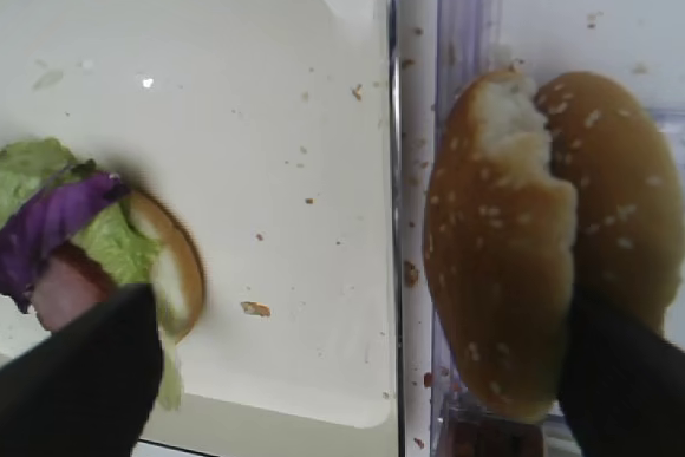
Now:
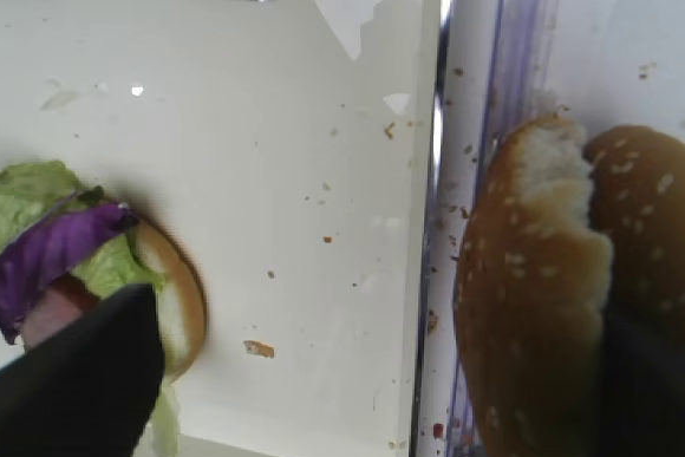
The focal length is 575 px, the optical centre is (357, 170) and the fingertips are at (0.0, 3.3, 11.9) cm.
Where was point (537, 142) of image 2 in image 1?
[493, 96]
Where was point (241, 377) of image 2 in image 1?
[240, 337]
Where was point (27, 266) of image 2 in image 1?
[30, 236]
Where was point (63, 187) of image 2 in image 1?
[57, 161]
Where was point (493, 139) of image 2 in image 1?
[454, 96]
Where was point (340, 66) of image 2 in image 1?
[303, 31]
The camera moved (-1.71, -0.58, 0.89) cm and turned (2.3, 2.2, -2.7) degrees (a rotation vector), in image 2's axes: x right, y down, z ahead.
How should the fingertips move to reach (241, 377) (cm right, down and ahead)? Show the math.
Match in image 1: (240, 337)
Lens distortion: small
Corrected for the turn = (240, 337) rotated by (-2.3, -2.2, 2.7) degrees = (207, 358)
Shift in x = 207 − 241 = -34 px
Pixels from centre = 207 − 357 = -150 px
Depth = (focal length × move right − pixels from centre × move ahead) / shift = (575 × (-1.71) − (-150) × 0.89) / (-34) = (-983.25 − (-133.5)) / (-34) = -849.75 / (-34) = 25.0 cm
Right of the camera = (x − centre x) × depth / focal length = (241 − 357) × 25.0 / 575 = -5.0 cm
Down from the camera = (y − centre y) × depth / focal length = (377 − 170) × 25.0 / 575 = 9.0 cm
From the fingertips = (right, down, depth) − fingertips = (-5.0, 9.0, 25.0) − (0.0, 3.3, 11.9) = (-5.0, 5.7, 13.1) cm
Between the fingers? no
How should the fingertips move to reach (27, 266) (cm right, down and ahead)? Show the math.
Match in image 1: (30, 236)
Lens distortion: small
Corrected for the turn = (30, 236) rotated by (-2.3, -2.2, 2.7) degrees = (-5, 245)
Shift in x = -5 − 27 = -32 px
Pixels from centre = -5 − 357 = -362 px
Depth = (focal length × move right − pixels from centre × move ahead) / shift = (575 × (-1.71) − (-362) × 0.89) / (-32) = (-983.25 − (-322.18)) / (-32) = -661.07 / (-32) = 20.7 cm
Right of the camera ≈ -11.7 cm
Down from the camera ≈ 3.4 cm
From the fingertips = (right, down, depth) − fingertips = (-11.7, 3.4, 20.7) − (0.0, 3.3, 11.9) = (-11.7, 0.1, 8.8) cm
Between the fingers? no
